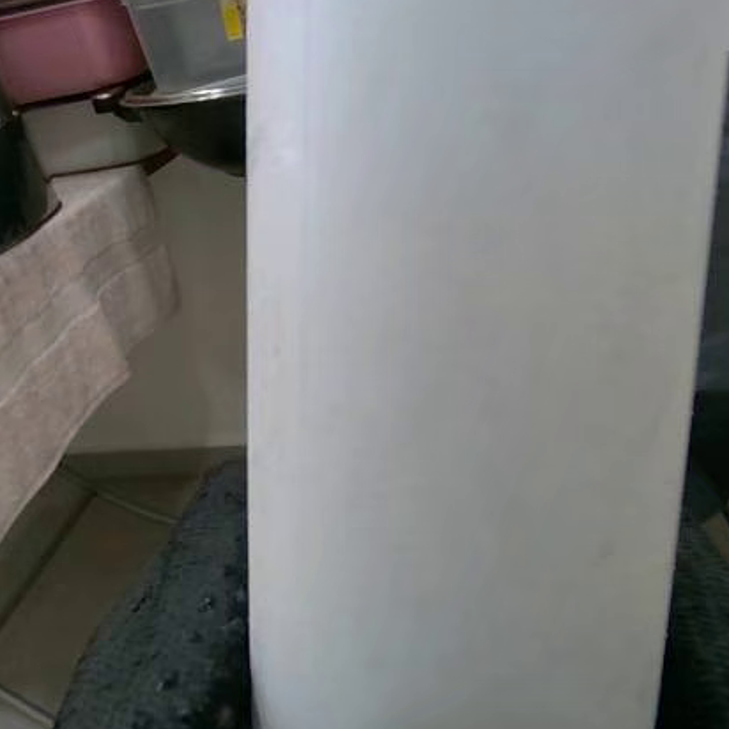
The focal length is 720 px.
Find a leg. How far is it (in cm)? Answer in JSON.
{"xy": [476, 416], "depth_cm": 5.4}
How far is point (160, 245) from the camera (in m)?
0.970
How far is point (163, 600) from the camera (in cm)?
6.3
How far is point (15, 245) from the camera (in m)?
0.700
